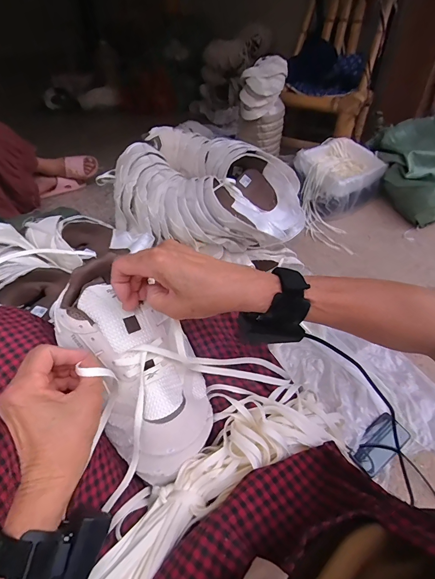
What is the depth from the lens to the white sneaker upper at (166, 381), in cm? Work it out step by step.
Edge pixels: (76, 271), (179, 469)
True size across the line of sight ≈ 25.7 cm
Size in the image = √((179 − 76)² + (469 − 271)²) = 223 px
Focal length ≈ 330 px
Distance from the camera = focal length × true size / size in the image = 330 × 25.7 / 223 = 38.0 cm
